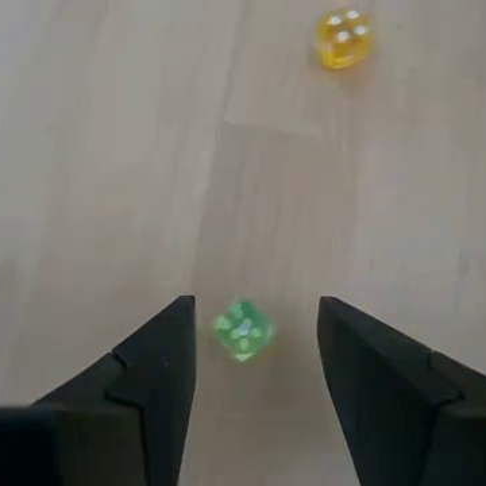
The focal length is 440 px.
wrist cam: the green die near (x=240, y=331) above or below the jaws' center line, how far
(Unit: inches)
=> down 0.5
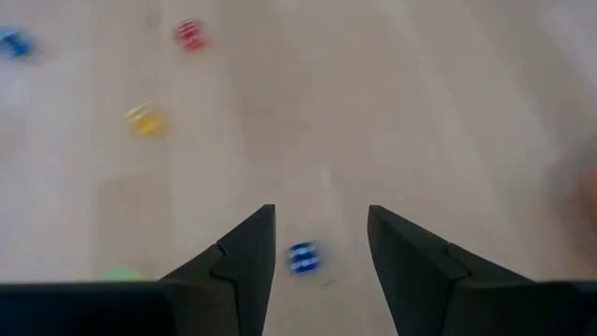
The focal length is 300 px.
wrist cam: the small blue die near (x=301, y=259) above or below the jaws' center line, how far
(Unit: inches)
=> down 1.8
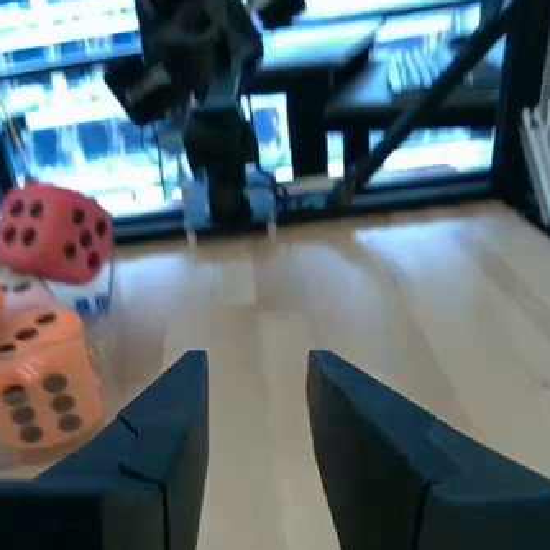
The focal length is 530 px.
wrist cam: the dice near (x=25, y=383) above or below the jaws' center line, how far
(Unit: inches)
=> down 5.6
